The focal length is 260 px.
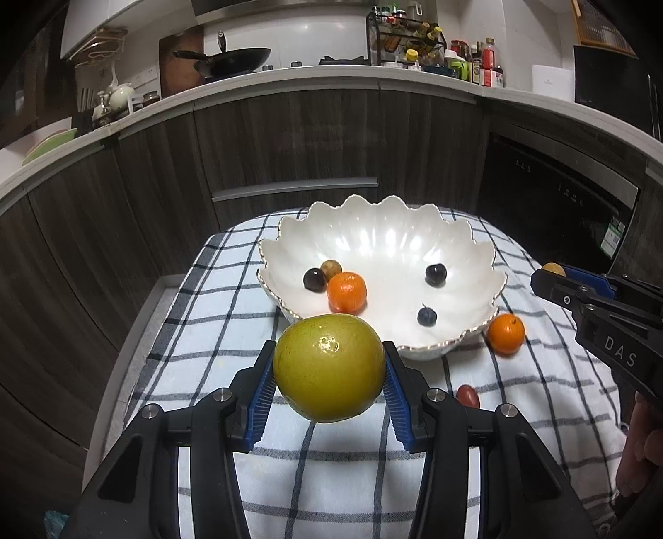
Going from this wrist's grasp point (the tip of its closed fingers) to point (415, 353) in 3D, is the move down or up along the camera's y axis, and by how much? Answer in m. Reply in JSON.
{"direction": "down", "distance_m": 0.021}

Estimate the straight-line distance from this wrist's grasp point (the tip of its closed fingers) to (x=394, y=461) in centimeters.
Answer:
12.3

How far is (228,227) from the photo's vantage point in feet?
2.91

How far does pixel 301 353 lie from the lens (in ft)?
0.29

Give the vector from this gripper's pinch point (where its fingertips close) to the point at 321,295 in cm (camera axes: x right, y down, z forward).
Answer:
(-0.8, -1.9, 17.6)

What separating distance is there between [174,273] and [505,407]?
1217mm

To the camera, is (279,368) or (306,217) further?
(306,217)

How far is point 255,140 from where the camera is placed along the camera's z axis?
69.3cm

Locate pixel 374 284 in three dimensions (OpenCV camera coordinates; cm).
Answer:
(5.8, 0.2, 32.0)

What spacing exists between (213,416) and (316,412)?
38 millimetres

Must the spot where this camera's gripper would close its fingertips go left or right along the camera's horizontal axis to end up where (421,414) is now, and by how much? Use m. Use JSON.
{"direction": "right", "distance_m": 0.028}

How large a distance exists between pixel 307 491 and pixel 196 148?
35.86 inches

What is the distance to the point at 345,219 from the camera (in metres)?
0.38

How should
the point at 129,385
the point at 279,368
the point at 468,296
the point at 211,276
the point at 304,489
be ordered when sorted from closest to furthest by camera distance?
the point at 279,368, the point at 304,489, the point at 468,296, the point at 211,276, the point at 129,385

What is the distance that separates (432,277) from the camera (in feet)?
1.00

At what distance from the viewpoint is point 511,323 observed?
0.712ft

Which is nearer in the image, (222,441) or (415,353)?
(222,441)

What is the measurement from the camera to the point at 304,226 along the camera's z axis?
1.159 feet

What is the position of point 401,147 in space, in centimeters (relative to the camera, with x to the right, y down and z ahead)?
(24.0, -44.6, 73.2)

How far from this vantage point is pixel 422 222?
0.36 m

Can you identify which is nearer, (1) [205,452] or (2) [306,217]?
(1) [205,452]

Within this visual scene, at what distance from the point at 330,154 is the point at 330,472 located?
810 millimetres

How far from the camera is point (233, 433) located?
0.197 feet

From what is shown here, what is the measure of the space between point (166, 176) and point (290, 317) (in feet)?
2.82

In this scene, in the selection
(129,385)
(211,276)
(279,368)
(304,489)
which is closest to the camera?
(279,368)

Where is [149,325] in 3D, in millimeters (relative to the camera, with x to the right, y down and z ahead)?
(-772, 183, 892)

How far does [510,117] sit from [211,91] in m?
0.91
